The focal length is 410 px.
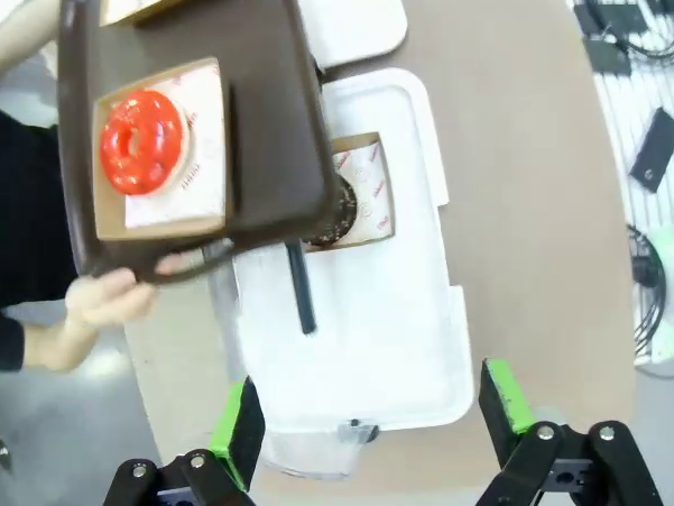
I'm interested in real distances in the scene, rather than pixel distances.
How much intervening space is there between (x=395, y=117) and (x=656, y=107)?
51.3 cm

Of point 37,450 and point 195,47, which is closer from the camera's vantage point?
point 195,47

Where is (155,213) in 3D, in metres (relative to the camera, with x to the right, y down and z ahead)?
(-0.156, -0.034, 0.325)

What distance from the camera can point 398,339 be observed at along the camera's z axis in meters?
0.513

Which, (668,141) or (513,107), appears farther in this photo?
(668,141)

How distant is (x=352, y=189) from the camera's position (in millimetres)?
507

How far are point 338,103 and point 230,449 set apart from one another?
0.467 m

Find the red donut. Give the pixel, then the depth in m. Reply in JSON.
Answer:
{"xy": [144, 141], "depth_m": 0.296}

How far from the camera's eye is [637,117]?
0.548m

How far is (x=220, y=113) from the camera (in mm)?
302

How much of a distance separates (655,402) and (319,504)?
65.6 centimetres

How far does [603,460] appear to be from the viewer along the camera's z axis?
0.073m

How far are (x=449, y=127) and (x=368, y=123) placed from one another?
0.103m

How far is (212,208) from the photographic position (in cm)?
30.8

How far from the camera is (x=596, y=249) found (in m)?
0.459

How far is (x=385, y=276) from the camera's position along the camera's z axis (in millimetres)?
511

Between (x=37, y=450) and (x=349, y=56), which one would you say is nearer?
(x=349, y=56)

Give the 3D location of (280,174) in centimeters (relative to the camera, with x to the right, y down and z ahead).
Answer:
(-4.4, -6.2, 31.7)
